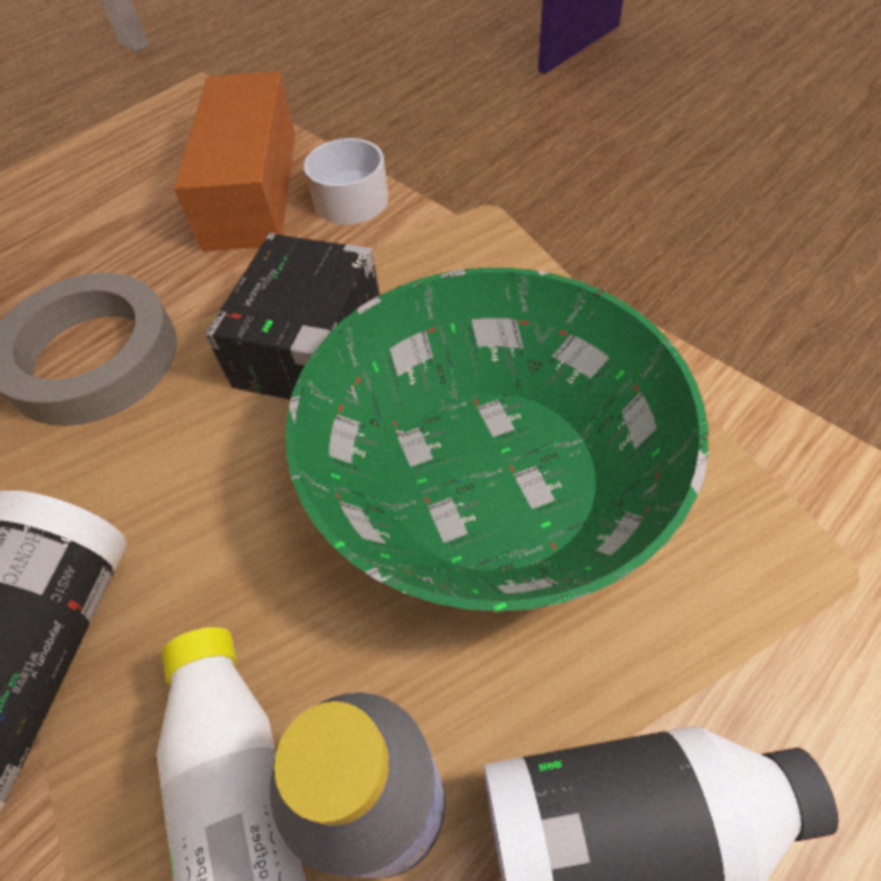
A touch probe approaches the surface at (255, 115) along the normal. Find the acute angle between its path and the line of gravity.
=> 0 degrees
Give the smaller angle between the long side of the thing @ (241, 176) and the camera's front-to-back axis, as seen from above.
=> 2 degrees
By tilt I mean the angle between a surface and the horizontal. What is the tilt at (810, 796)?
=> 10 degrees
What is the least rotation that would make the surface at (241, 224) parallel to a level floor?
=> 90 degrees
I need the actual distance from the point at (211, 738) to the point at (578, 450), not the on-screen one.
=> 0.23 m
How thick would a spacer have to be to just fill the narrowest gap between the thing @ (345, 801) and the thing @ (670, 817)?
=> 0.02 m
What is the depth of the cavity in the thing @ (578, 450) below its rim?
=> 0.06 m
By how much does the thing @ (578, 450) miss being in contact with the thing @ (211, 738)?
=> 0.07 m
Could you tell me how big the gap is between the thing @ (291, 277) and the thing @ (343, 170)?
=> 0.08 m
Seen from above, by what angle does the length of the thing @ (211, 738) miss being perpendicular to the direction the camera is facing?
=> 68 degrees
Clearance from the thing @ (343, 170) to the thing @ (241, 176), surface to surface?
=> 0.02 m
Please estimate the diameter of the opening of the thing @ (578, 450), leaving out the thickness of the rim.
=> 0.19 m
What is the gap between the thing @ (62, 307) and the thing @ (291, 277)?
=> 0.05 m
